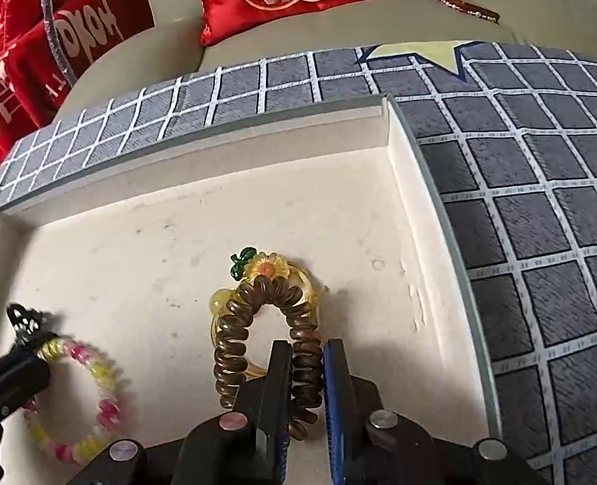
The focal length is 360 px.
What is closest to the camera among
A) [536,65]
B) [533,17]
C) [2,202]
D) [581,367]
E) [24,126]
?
[581,367]

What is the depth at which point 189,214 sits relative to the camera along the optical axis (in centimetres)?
19.0

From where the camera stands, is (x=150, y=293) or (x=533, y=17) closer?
(x=150, y=293)

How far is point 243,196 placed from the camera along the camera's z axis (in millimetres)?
189

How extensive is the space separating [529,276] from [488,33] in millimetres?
440

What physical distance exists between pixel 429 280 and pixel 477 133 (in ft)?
0.351

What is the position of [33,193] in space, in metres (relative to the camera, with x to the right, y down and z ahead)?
(-0.185, -0.037, 0.199)

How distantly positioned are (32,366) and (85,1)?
1042 millimetres

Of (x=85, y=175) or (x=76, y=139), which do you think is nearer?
(x=85, y=175)

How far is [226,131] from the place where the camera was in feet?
0.589

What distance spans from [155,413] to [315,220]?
11.6 centimetres

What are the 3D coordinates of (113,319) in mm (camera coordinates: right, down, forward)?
(-95, 38, 164)

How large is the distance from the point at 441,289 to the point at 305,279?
56 mm

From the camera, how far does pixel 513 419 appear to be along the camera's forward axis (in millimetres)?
107

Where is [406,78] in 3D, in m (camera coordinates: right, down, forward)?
(0.076, -0.118, 0.229)

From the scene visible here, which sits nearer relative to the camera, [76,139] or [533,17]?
[76,139]

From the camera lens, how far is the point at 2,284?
197 millimetres

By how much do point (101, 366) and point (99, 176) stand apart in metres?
0.114

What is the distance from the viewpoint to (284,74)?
25.7 cm

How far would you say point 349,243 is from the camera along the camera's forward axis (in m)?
0.161

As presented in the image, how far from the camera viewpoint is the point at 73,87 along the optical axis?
50.1 centimetres

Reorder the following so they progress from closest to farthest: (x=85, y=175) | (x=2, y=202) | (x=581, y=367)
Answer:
(x=581, y=367)
(x=85, y=175)
(x=2, y=202)

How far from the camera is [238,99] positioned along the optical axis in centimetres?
25.0
